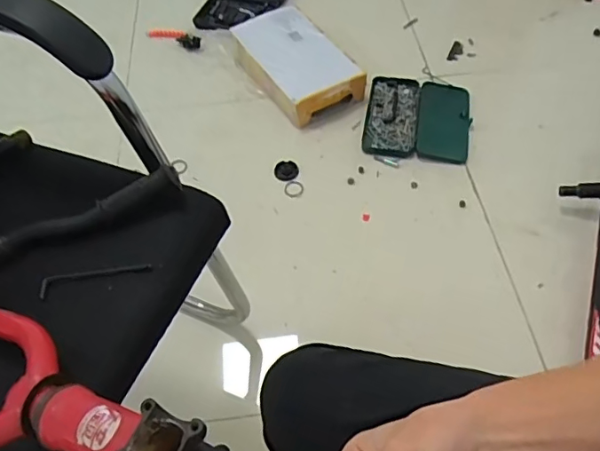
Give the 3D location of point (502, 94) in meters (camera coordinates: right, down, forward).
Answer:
(0.514, -0.332, 1.343)

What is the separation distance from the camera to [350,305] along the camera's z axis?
1039 mm

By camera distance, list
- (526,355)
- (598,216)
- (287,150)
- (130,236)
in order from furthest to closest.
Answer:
1. (287,150)
2. (598,216)
3. (526,355)
4. (130,236)

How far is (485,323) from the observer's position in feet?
3.267

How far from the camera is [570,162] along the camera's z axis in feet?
4.157

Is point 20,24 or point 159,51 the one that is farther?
point 159,51

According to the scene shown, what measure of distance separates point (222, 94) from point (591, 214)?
2.896 feet

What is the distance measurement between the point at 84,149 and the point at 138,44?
322 millimetres

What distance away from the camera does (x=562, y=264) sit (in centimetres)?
107.0

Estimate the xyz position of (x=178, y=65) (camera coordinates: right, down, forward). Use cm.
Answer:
(-31.9, -42.2, 139.8)

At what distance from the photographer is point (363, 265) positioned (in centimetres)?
106.8

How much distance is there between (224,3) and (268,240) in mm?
817

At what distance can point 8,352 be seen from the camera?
496mm

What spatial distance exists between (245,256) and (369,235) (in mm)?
264

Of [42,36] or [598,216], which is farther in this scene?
[598,216]

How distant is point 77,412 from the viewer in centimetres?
38.5

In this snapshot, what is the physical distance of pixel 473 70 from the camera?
54.92 inches

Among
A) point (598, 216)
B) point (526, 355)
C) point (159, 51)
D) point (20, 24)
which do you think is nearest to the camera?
point (20, 24)

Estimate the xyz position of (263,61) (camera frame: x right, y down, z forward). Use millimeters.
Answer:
(-92, -407, 1319)

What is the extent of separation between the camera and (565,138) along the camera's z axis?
4.148ft

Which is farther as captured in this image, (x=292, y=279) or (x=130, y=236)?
(x=292, y=279)

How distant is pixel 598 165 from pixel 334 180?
0.641 meters

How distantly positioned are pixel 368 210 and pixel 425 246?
0.144m
